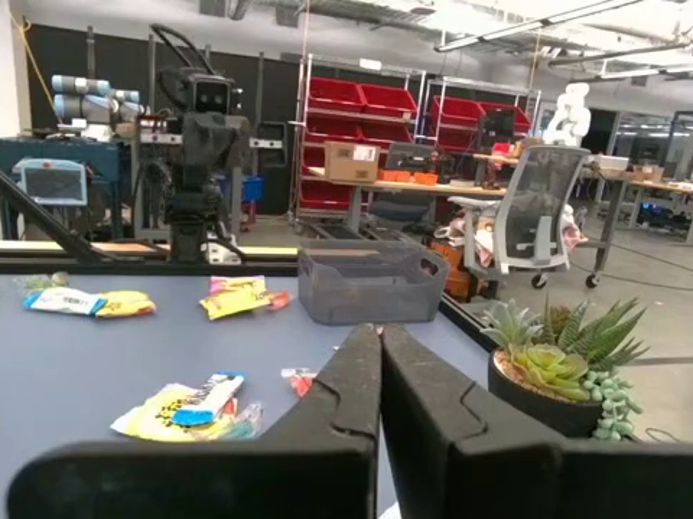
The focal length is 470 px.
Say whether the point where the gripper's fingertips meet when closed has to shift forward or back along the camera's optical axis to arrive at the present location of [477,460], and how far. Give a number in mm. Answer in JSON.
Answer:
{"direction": "back", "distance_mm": 56}

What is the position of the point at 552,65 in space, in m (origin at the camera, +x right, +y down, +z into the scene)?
(2.217, -2.095, 5.075)

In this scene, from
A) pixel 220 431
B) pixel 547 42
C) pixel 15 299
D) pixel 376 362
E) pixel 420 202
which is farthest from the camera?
pixel 547 42

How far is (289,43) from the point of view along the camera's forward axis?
4393 mm

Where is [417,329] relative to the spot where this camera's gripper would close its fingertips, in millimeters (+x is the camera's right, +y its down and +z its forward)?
(85, 73, 507)

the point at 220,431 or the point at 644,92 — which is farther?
the point at 644,92

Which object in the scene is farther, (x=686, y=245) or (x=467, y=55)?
(x=686, y=245)

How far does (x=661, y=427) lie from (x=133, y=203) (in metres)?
2.727

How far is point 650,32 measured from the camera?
4.798m

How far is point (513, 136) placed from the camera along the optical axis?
4.095 m

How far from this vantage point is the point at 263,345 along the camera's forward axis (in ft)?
1.733

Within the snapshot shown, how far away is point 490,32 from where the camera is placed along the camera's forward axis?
189.74 inches

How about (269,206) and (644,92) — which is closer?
(269,206)

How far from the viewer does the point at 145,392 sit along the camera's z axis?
41.3cm

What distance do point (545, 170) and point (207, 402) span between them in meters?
2.305

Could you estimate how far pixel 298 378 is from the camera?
0.454 meters

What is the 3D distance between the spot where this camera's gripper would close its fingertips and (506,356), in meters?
0.345

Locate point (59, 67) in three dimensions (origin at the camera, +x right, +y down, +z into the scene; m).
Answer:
(-2.368, -1.590, 3.780)

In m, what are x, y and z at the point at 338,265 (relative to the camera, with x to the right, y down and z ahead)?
(-0.013, 0.011, 0.753)

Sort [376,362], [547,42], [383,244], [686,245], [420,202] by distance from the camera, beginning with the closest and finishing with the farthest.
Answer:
[376,362] < [383,244] < [420,202] < [547,42] < [686,245]

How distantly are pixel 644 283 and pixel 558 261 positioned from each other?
2251mm

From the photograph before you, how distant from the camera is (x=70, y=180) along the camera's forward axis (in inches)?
84.80

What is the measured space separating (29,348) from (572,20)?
5659mm

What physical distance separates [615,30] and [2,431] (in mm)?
5948

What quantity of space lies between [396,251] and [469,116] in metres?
3.812

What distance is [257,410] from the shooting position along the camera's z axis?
15.95 inches

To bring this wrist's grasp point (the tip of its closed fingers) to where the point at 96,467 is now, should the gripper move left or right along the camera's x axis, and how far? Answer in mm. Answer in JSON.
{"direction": "left", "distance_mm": 27}
